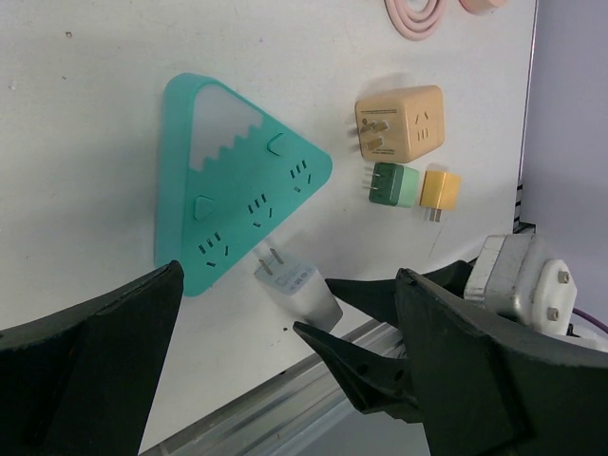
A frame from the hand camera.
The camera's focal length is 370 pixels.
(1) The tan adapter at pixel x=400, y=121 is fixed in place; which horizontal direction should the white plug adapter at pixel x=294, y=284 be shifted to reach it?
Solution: Right.
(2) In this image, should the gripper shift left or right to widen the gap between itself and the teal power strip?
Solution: Right.
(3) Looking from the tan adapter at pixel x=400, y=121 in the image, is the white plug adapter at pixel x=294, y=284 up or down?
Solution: Down.
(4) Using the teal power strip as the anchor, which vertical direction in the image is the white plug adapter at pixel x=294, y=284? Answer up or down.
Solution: Down.
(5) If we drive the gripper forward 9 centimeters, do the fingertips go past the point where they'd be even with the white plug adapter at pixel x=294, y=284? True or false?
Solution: True.
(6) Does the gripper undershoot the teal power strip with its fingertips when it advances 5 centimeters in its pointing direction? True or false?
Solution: True.
